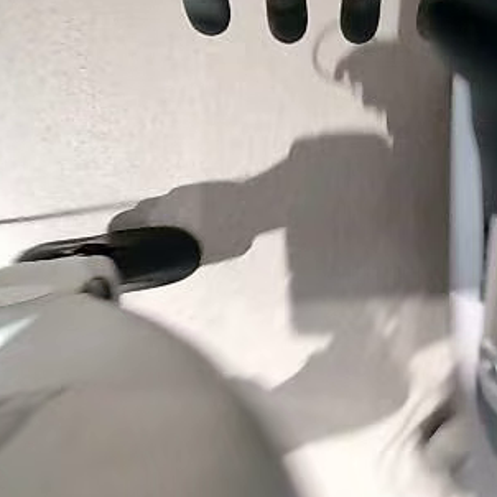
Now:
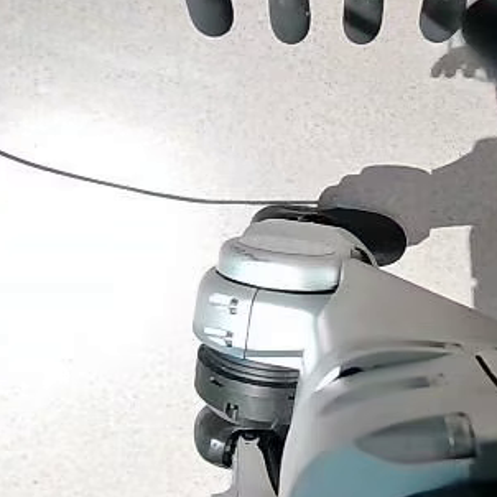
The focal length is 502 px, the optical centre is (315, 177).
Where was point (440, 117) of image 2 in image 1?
[243, 128]
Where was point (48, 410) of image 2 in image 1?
out of view
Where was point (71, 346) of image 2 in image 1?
out of view
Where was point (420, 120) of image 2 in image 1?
[222, 132]
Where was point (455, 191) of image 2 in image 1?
[263, 202]
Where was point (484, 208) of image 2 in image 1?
[293, 216]
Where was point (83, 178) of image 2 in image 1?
out of view
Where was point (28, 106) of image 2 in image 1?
out of view
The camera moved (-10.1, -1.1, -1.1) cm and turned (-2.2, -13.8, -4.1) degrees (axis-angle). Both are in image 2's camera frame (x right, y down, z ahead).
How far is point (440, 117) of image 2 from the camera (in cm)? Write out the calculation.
Match in image 1: (243, 128)
Lens distortion: small
With the camera's turn undone = (243, 128) rotated by (2.2, 13.8, 4.1) degrees = (369, 108)
Disparity in x = 369 - 440 = -71 px
Pixels from centre = 369 - 315 = 54 px
Depth = (focal length * move right - pixels from centre * move ahead) / disparity = (502 * (-10.1) - 54 * (-1.1)) / (-71) = (-5070.2 - (-59.4)) / (-71) = -5010.8 / (-71) = 70.6 cm
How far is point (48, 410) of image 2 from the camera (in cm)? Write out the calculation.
Match in image 1: out of view, so can't triangulate
Estimated depth ≈ 62.0 cm
